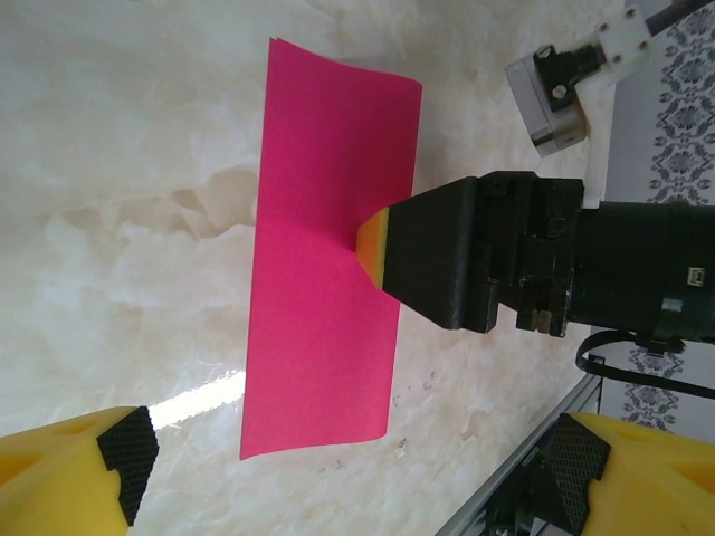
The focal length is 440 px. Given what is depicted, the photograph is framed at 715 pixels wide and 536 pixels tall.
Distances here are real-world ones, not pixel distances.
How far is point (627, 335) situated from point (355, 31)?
0.19m

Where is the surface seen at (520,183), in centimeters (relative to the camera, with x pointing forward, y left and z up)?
(16.5, -6.4, 3.3)

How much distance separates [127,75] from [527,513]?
538 mm

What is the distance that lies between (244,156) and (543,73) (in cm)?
13.3

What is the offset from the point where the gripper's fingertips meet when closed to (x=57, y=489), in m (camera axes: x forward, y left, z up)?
(-0.028, 0.045, 0.001)

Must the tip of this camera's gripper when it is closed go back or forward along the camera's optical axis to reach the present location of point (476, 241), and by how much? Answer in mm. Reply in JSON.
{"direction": "forward", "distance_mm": 81}

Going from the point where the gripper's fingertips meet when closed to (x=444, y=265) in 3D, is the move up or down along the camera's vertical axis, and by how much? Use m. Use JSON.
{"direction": "up", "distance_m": 0.037}

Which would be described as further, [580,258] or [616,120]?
[616,120]

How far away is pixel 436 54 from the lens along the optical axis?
0.900 ft

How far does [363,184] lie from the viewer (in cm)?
24.2

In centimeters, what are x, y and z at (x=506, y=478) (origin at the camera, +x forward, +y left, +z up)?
(46.0, -16.5, -21.8)

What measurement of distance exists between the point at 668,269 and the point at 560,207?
49 millimetres

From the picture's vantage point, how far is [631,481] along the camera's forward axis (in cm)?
6.9

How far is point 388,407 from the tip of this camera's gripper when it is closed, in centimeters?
20.1

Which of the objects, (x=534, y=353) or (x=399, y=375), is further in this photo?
(x=534, y=353)

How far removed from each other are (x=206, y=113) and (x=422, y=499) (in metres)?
0.31

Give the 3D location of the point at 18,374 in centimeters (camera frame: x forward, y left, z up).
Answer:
(13.7, 10.4, -3.2)

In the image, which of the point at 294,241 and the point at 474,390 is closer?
the point at 294,241

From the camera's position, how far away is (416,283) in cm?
18.1

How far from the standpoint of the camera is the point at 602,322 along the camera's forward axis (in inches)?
7.36

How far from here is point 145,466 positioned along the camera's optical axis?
92 mm

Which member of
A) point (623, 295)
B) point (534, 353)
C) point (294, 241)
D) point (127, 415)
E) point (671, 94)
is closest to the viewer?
point (127, 415)

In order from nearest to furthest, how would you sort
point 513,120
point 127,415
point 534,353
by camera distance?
point 127,415
point 513,120
point 534,353

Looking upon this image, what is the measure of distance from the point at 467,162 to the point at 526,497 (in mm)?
379

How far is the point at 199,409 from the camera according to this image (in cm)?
18.5

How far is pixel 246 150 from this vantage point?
0.19 metres

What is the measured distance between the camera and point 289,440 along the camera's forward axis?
22.6 centimetres
